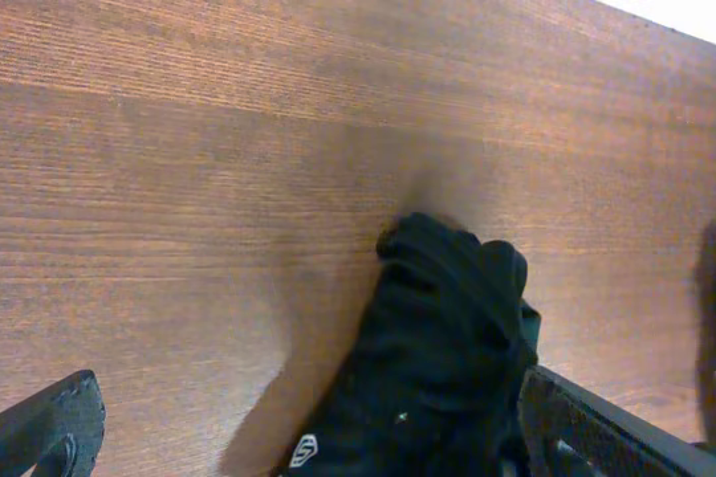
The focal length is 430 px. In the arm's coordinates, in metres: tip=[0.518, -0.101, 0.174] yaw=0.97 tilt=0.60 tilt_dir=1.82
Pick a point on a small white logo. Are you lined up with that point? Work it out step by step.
Small white logo: pixel (308, 445)
Going straight down, the gripper lands at: (187, 288)
Error right in the image ≈ 0.078 m
Error up in the image ≈ -0.108 m
Image right, in the arm's axes = (cos(yaw), sin(yaw)) = (cos(0.97), sin(0.97)) = (0.565, 0.825)
Image up, in the arm's axes = (-sin(yaw), cos(yaw)) = (-0.825, 0.565)
Move = error right · image right + error up · image up = 0.078 · (0.565, 0.825) + (-0.108) · (-0.825, 0.565) = (0.133, 0.003) m
New position = tip + move = (0.518, -0.101) + (0.133, 0.003) = (0.651, -0.098) m
Distance to move = √(0.133² + 0.003²) = 0.133 m
Lined up (within 0.02 m)? 0.133 ≥ 0.02, so no
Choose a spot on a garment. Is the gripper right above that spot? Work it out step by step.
Garment: pixel (414, 416)
Going straight down, the gripper lands at: (187, 288)
Error right in the image ≈ 0.148 m
Error up in the image ≈ -0.092 m
Image right, in the arm's axes = (cos(yaw), sin(yaw)) = (cos(0.97), sin(0.97)) = (0.565, 0.825)
Image up, in the arm's axes = (-sin(yaw), cos(yaw)) = (-0.825, 0.565)
Move = error right · image right + error up · image up = 0.148 · (0.565, 0.825) + (-0.092) · (-0.825, 0.565) = (0.160, 0.070) m
New position = tip + move = (0.518, -0.101) + (0.160, 0.070) = (0.678, -0.031) m
Distance to move = √(0.160² + 0.070²) = 0.175 m
Lined up (within 0.02 m)? 0.175 ≥ 0.02, so no
